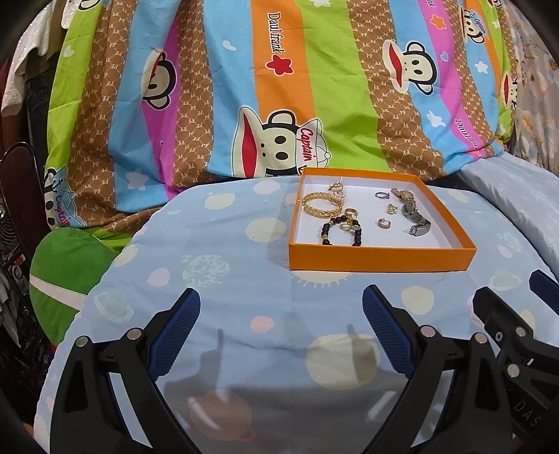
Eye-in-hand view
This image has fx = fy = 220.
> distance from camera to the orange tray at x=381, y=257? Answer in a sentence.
That's 18.1 centimeters.
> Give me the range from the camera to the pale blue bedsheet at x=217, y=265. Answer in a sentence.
It's 21.9 centimeters away.
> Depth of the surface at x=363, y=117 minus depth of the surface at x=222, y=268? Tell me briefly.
20.8 centimeters more distance.
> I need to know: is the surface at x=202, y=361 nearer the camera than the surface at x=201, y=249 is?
yep
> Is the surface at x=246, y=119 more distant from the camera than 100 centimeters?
nope
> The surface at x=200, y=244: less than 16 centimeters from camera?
nope
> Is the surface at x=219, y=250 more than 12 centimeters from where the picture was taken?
yep
